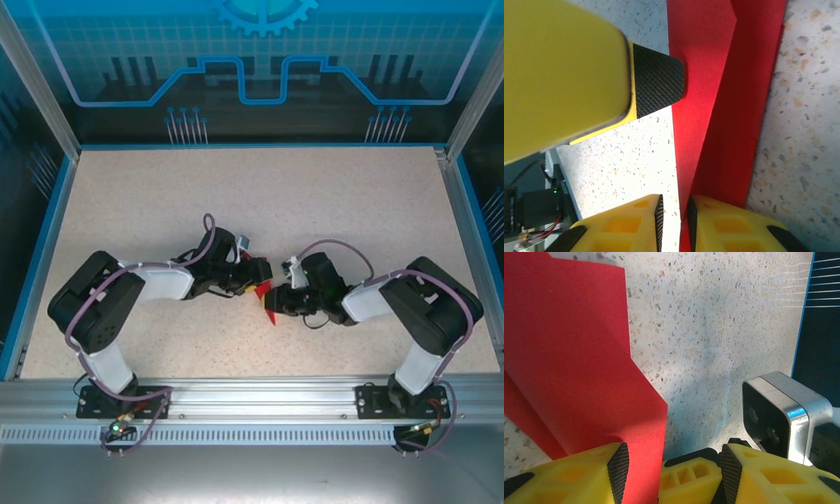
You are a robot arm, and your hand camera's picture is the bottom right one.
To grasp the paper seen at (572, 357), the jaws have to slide left.
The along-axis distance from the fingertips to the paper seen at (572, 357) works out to 0.8cm.
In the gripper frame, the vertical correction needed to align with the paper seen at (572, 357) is 4.3cm up.
